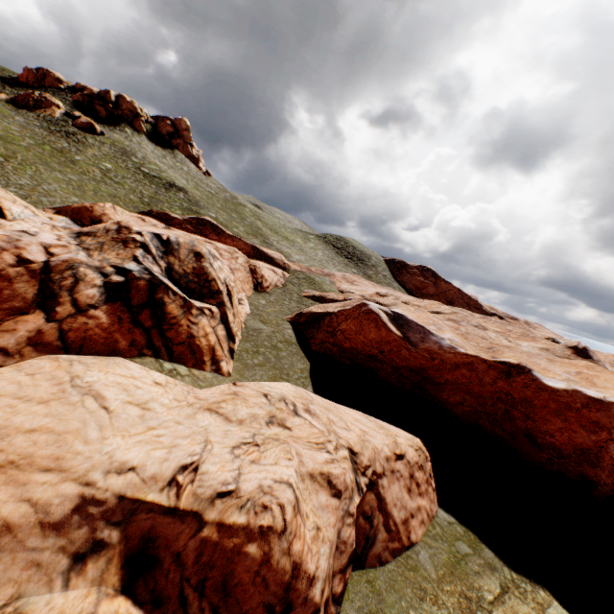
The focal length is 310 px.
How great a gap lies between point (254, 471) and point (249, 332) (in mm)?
15131

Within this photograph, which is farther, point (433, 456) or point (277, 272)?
point (277, 272)

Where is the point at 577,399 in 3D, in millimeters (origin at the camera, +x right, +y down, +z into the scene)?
(16687, 5720, 18969)

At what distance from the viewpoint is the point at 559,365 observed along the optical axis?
2447 centimetres

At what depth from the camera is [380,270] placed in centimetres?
6394

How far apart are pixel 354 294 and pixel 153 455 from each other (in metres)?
30.1

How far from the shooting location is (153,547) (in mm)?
7445

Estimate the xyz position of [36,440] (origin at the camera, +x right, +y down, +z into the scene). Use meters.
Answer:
(-7.46, 3.70, 8.48)

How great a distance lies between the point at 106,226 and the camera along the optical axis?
54.0 ft

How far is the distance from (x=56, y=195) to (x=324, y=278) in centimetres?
2974

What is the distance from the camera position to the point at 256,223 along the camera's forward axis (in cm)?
5434

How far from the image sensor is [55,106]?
46344mm

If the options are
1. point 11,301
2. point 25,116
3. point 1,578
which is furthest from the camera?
point 25,116

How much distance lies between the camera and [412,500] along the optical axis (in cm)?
1444

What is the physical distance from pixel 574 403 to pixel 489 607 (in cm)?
1301

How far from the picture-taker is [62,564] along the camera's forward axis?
681 centimetres

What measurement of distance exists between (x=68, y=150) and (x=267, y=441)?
47.9m

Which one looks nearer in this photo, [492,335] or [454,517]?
[454,517]

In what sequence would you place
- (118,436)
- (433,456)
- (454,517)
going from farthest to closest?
(433,456) > (454,517) > (118,436)

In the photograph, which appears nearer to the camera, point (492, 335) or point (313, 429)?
point (313, 429)

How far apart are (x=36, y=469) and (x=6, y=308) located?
7041 millimetres

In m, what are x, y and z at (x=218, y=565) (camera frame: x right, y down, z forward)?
(-2.13, 6.20, 7.37)

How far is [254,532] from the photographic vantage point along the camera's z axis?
303 inches
